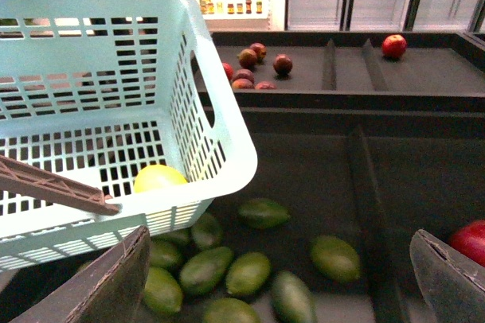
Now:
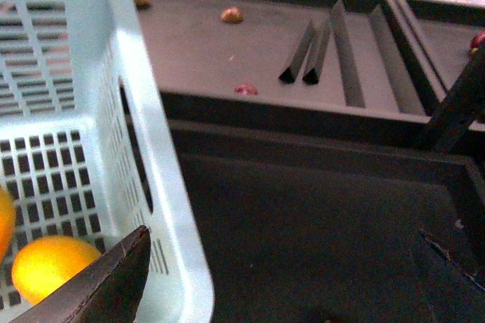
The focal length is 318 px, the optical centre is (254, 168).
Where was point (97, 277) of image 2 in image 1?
on the gripper
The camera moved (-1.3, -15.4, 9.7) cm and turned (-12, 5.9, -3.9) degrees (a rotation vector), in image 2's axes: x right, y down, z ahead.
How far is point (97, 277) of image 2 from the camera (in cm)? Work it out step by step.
Same point in image 1: it moves with the camera, so can't triangulate
Estimated depth ≈ 7.3 cm
